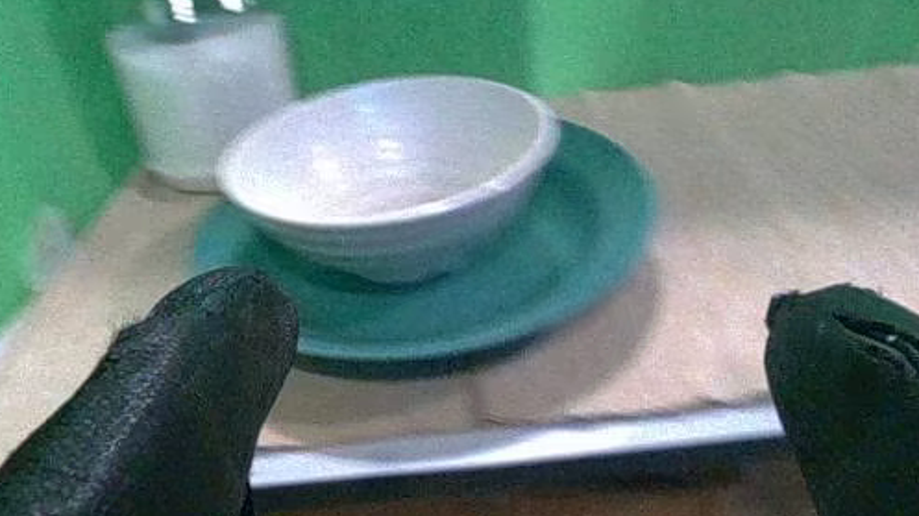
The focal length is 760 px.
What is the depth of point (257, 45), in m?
0.429
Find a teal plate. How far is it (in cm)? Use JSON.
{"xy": [574, 245], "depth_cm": 37.0}
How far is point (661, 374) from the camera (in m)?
0.303
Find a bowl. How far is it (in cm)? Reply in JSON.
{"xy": [383, 180], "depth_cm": 39.2}
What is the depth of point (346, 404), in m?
0.298
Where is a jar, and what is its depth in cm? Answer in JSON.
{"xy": [195, 50], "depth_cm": 41.3}
